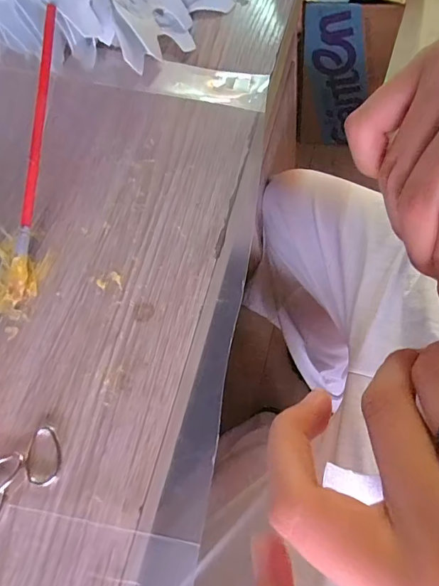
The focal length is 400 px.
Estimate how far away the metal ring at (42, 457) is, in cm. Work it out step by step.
Opposite edges: (44, 424), (44, 487)
Real size ≈ 3.3 cm
Apparent size = 487 − 424 = 63 px
Distance = focal length × real size / apparent size = 400 × 3.3 / 63 = 21.0 cm
